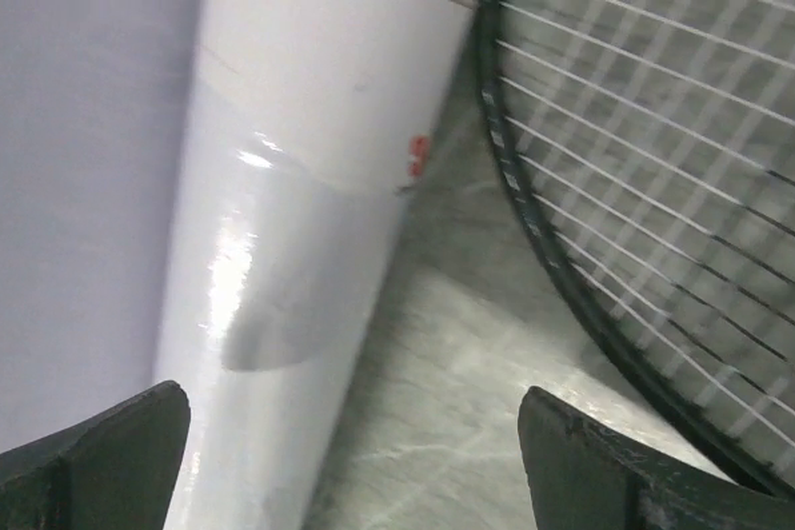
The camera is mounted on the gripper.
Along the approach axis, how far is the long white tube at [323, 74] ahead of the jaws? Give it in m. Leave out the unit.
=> 0.045
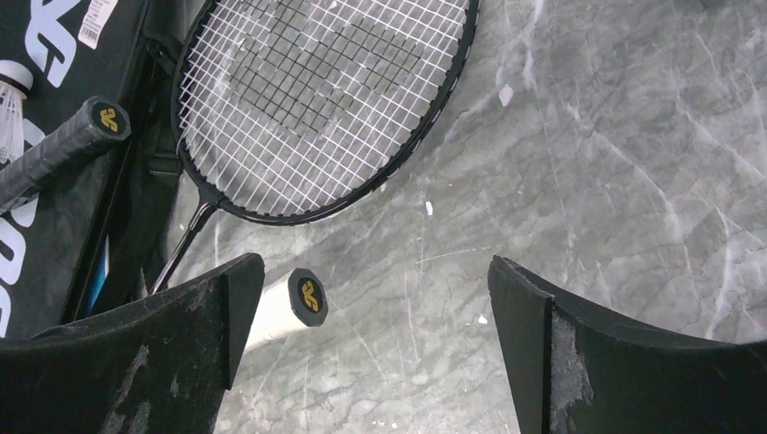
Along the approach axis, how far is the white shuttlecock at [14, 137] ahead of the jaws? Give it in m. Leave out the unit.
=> 0.178
